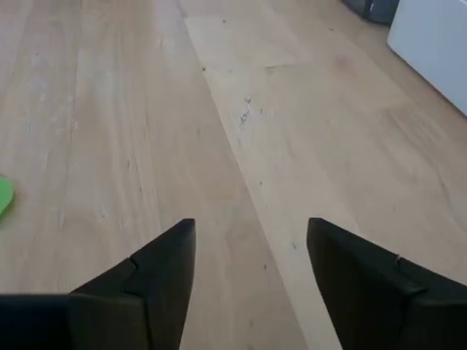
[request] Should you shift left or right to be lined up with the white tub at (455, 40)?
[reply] Right
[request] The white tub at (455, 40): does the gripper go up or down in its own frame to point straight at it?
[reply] Up
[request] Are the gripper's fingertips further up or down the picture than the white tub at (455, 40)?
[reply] Down
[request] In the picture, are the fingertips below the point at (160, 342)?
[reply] No
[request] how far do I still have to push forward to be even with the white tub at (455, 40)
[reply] Around 0.135m
